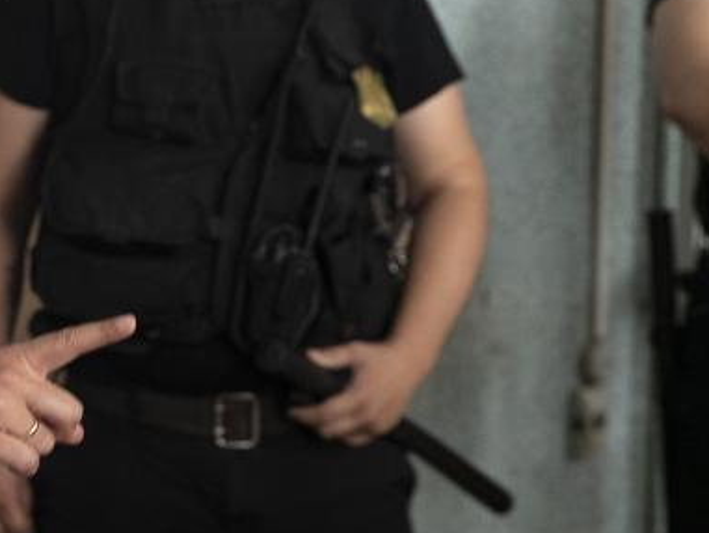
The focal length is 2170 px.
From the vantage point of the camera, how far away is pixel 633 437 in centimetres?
376

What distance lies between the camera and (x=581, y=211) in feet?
12.0

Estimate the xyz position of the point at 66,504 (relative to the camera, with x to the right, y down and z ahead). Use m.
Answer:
(-0.37, 0.30, 2.74)

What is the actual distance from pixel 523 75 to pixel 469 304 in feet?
1.27

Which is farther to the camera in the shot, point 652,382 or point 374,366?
point 652,382

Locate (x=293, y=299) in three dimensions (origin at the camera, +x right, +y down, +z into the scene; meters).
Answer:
(-0.08, 0.04, 2.70)

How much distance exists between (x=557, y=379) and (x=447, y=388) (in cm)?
25

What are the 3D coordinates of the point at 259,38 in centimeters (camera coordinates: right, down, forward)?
(-12, -29, 275)

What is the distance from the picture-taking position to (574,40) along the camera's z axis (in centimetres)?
362

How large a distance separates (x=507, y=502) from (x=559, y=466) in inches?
23.6

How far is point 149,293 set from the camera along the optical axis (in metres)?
2.70

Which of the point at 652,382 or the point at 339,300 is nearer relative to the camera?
the point at 339,300

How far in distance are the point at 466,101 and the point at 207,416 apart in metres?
0.96

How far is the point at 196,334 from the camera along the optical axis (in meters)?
2.69

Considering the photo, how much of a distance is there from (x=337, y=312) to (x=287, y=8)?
1.29ft

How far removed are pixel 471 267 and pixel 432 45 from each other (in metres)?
0.30

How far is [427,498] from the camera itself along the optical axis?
350 centimetres

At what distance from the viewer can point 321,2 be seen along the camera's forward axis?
2.76 meters

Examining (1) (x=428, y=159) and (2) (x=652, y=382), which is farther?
(2) (x=652, y=382)

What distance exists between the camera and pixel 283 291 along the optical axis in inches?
106

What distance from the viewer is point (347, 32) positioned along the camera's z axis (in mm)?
2781
